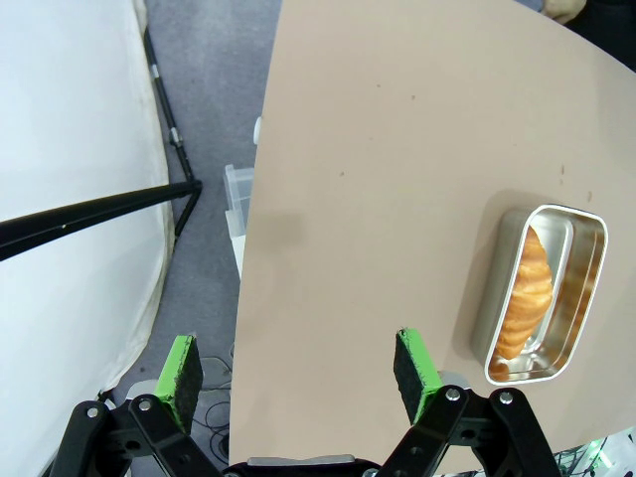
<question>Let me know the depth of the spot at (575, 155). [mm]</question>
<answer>319 millimeters</answer>
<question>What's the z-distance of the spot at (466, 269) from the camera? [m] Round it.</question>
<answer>0.34 meters</answer>
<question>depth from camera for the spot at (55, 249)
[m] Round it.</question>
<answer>0.61 meters</answer>
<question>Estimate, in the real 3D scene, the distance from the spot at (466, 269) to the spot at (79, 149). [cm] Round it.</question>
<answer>82 centimeters</answer>
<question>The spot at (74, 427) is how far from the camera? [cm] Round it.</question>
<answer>8 centimeters</answer>
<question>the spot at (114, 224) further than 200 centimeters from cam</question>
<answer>no</answer>
